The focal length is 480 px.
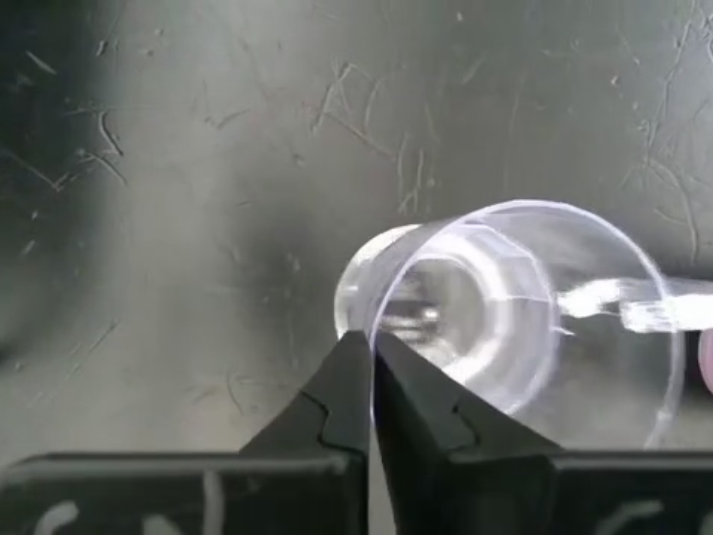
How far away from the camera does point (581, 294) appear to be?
15.4 centimetres

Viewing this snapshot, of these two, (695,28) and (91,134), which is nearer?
(91,134)

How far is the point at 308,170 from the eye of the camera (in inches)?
7.40

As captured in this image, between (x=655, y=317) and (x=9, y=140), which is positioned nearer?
(x=655, y=317)

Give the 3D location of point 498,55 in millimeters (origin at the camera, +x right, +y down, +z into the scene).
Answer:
(57, -86, 199)

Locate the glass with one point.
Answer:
[517, 321]

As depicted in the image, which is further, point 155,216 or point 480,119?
point 480,119

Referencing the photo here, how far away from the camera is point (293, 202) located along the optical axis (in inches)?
7.39

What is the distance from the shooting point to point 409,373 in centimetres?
8.2

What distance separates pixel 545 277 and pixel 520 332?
0.068ft

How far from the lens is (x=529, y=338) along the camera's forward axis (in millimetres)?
164

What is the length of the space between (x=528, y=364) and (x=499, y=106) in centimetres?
10.6

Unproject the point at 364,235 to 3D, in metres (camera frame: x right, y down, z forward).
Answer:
(0.003, -0.013, 0.194)

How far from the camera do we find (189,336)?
18.3cm

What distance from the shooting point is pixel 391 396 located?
0.270ft

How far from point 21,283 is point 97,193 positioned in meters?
0.04

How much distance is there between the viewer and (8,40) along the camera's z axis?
16.6 centimetres

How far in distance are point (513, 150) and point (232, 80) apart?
0.12 meters
